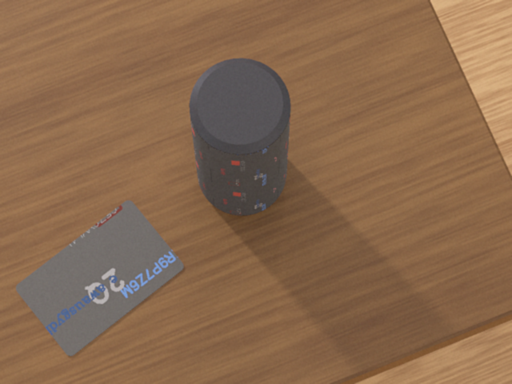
A straight line from the can near (241, 135) to the card near (99, 278) would be 16.4 cm long.
From the viewpoint of this photo, the can near (241, 135) is 86.5 cm away.
The depth of the card near (99, 278) is 98.1 cm.
The camera's distance to pixel (290, 154) comes out to 100.2 cm.
Measured from the camera, pixel (155, 15) is 102.6 cm away.
The estimated depth of pixel (127, 115) from the camera is 100.8 cm.
The camera is separated from pixel (258, 81) by 87.2 cm.
Relative to the camera, pixel (223, 98) sits at a depth of 87.0 cm.
